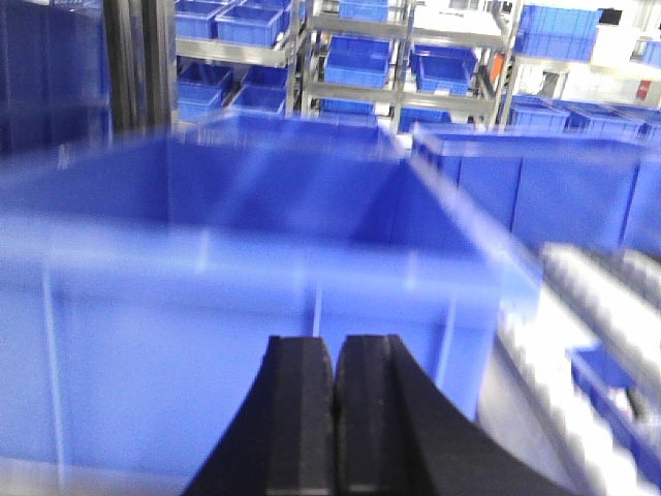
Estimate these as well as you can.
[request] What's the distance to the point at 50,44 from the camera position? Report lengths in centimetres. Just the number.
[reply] 79
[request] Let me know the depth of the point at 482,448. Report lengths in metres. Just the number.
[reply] 0.07
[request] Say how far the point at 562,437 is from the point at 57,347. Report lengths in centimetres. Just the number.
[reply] 36
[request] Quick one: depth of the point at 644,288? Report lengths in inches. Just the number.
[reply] 32
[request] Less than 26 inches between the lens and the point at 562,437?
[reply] yes
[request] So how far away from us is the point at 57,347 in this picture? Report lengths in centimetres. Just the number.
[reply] 27
